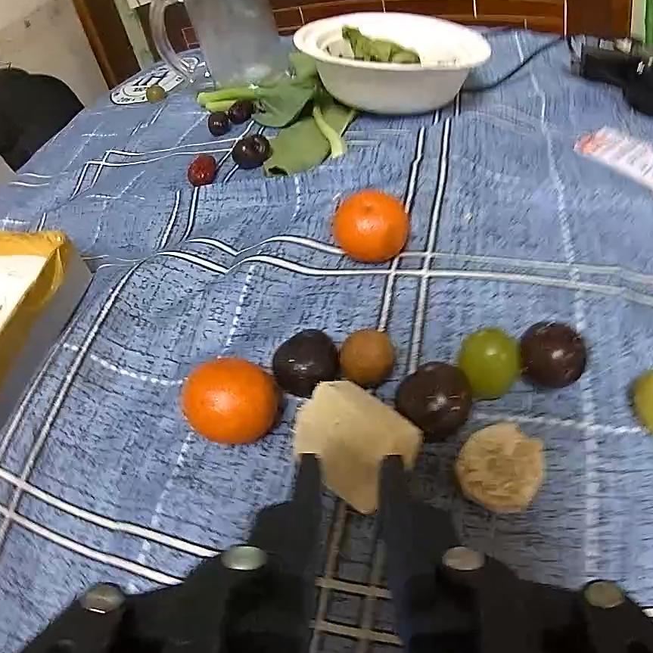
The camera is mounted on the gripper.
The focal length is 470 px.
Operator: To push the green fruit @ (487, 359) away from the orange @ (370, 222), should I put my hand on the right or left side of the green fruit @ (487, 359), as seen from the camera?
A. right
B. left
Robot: B.
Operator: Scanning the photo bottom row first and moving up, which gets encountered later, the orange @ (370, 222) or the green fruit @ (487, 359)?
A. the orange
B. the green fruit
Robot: A.
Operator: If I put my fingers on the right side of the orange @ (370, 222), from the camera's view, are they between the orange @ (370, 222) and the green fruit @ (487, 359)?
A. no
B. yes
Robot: B.
